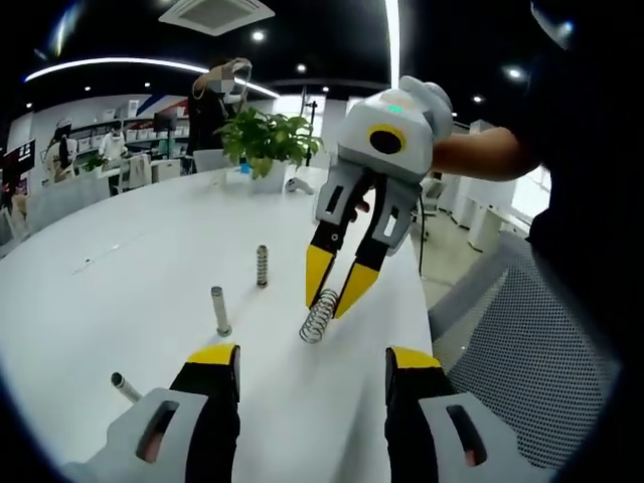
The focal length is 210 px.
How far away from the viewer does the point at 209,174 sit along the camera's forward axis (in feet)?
3.580

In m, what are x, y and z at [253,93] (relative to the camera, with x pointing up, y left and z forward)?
(4.213, 1.777, 4.428)

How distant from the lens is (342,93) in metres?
4.217

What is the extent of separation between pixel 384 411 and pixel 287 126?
811 mm

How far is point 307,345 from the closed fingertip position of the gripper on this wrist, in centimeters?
9.8

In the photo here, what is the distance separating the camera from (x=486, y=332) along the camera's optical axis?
0.584 ft

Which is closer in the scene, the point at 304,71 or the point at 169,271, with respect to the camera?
the point at 169,271

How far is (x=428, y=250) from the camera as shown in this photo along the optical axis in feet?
8.442

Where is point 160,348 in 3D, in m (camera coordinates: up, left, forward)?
(-0.103, 0.163, 0.156)

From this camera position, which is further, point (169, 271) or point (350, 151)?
point (169, 271)

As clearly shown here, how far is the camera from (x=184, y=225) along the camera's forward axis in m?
0.423

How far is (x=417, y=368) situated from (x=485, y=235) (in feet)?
12.520

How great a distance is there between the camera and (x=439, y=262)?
229.7 cm

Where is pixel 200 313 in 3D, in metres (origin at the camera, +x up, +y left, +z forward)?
(-0.076, 0.139, 0.215)

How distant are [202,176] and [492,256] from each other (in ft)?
4.221

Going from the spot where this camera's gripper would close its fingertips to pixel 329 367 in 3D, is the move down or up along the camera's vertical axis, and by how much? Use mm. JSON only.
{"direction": "down", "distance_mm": 55}

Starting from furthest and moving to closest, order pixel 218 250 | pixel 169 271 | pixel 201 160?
pixel 201 160 > pixel 218 250 > pixel 169 271

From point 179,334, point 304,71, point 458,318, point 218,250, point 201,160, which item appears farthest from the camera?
point 304,71

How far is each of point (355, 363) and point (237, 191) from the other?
741 millimetres

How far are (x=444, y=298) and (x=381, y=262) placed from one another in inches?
7.18

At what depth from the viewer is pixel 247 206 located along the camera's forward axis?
585mm

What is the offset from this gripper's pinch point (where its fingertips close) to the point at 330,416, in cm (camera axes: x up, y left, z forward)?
(-7.9, -0.6, 1.9)

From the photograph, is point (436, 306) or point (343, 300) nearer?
point (343, 300)

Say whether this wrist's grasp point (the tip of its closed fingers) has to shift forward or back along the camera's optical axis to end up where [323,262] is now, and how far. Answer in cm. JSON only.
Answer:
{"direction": "forward", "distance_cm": 4.6}

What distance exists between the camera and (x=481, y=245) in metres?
2.820

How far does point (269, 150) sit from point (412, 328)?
70.2 centimetres

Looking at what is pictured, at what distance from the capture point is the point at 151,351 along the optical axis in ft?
0.485
